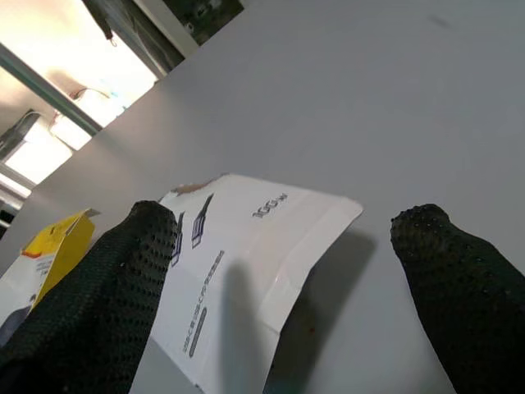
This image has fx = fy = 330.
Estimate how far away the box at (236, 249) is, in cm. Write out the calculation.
Actual size ≈ 9.1 cm
Opposite edges: (174, 363), (273, 183)
Size in the image = √((273 - 174)² + (363 - 183)²) = 205 px
Distance = focal length × actual size / size in the image = 330 × 9.1 / 205 = 14.6 cm
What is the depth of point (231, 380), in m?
0.12
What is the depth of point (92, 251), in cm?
7.1
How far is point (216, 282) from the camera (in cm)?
13.4
